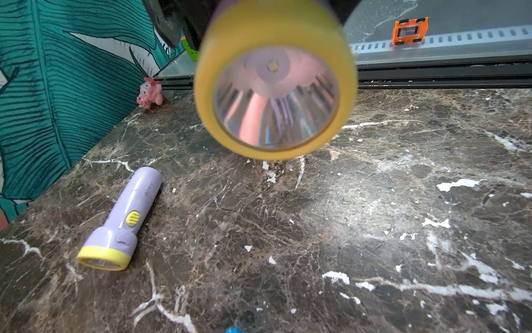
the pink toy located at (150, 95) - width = 5.5cm.
